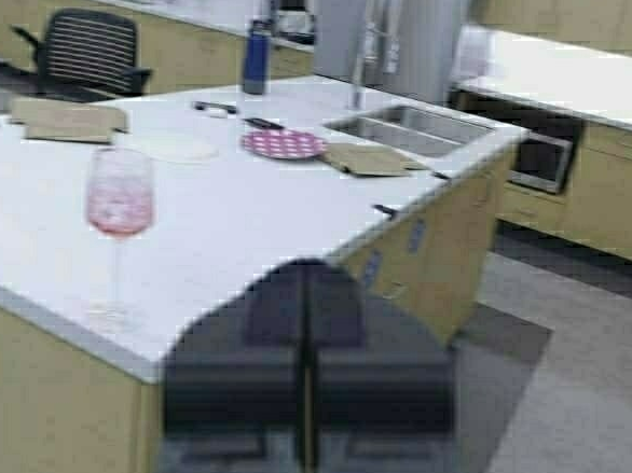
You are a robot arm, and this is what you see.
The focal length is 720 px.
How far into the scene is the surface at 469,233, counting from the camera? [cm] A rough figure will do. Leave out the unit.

221

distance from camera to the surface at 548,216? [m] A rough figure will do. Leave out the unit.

3.68

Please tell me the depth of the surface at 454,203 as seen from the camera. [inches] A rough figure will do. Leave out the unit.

76

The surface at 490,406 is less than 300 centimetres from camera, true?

yes

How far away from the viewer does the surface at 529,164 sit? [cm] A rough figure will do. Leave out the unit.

368

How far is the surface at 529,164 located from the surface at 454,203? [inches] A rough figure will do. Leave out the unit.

76

